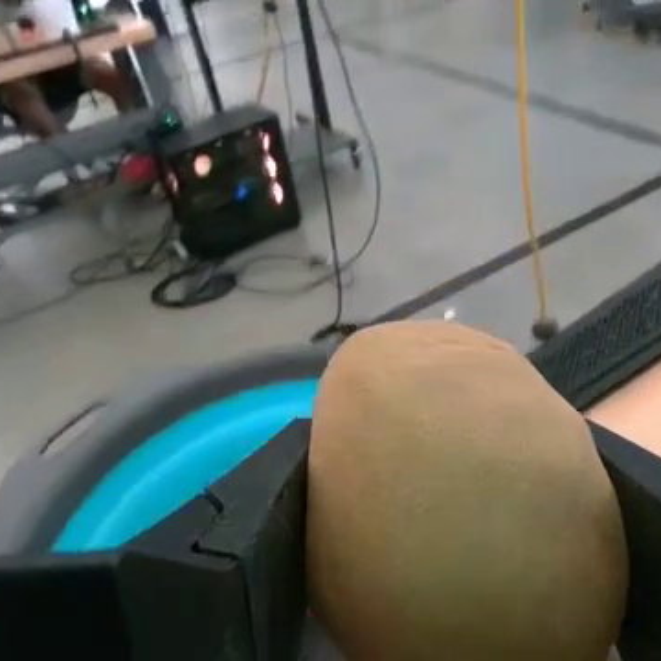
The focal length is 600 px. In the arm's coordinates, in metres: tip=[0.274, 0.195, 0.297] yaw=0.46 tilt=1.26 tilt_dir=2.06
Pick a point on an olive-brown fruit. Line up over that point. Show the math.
Olive-brown fruit: at (459, 487)
Where the gripper would land: (445, 439)
Offset right in the picture: about 0.001 m
Offset up in the picture: about -0.027 m
Picture right, in the arm's axes = (cos(yaw), sin(yaw)) = (cos(0.46), sin(0.46)) = (0.896, 0.444)
Picture up, in the arm's axes = (-sin(yaw), cos(yaw)) = (-0.444, 0.896)
Move = offset right * picture right + offset up * picture up = 0.001 * (0.896, 0.444) + (-0.027) * (-0.444, 0.896) = (0.013, -0.024) m
Target = tip + move = (0.274, 0.195) + (0.013, -0.024) = (0.287, 0.171) m
Length of the move = sqrt(0.013^2 + (-0.024)^2) = 0.027 m
Lined up to begin with (within 0.02 m)? 0.027 >= 0.02, so no
